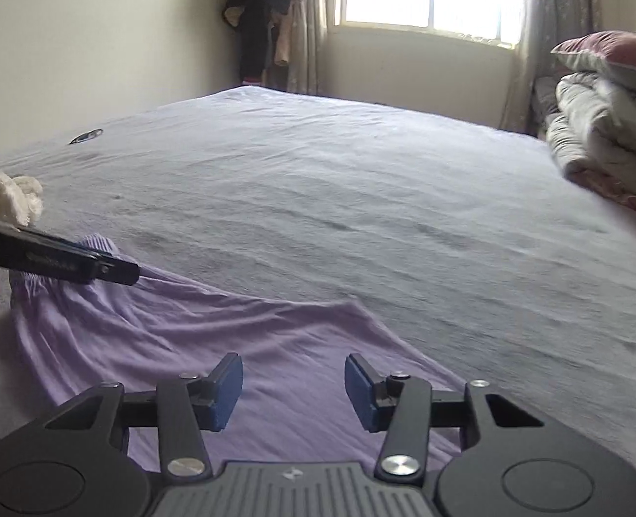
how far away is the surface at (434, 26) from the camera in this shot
214.3 cm.

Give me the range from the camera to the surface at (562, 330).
27.0 cm.

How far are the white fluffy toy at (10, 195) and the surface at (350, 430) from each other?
41.7 cm.

